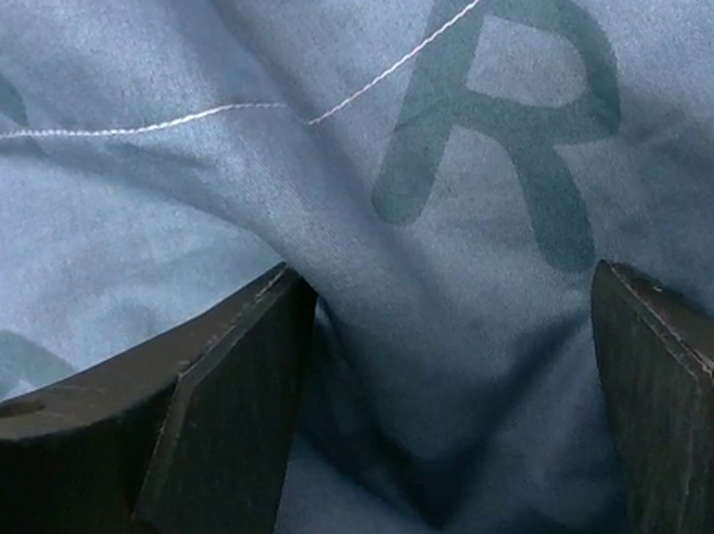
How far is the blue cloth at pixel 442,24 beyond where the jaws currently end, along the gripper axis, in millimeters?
about 32 mm
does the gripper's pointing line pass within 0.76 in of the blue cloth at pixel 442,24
no
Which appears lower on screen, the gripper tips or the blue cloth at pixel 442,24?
the gripper tips
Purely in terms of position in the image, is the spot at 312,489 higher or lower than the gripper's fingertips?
lower
